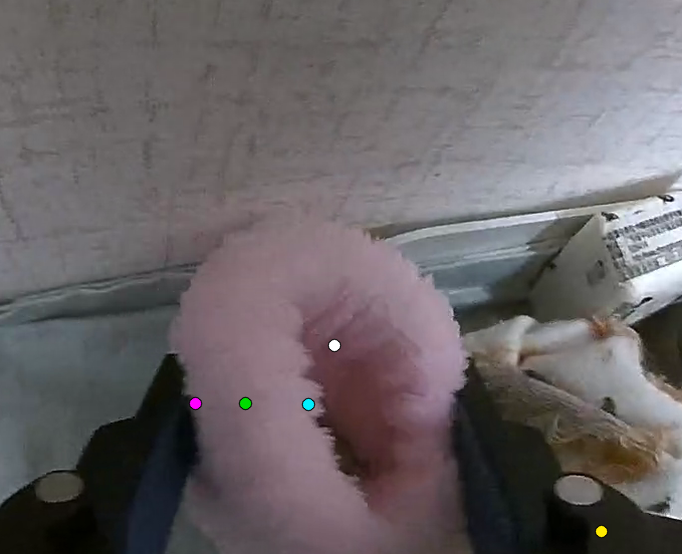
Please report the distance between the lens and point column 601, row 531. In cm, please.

~6.7 centimeters

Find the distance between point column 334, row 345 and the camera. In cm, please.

~11.1 centimeters

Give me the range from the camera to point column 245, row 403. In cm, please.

~9.9 centimeters

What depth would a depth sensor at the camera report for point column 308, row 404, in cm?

~10.3 centimeters

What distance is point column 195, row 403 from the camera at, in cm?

~9.9 centimeters

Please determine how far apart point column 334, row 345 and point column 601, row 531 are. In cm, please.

~5.8 centimeters

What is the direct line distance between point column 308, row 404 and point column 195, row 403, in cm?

~1.9 centimeters

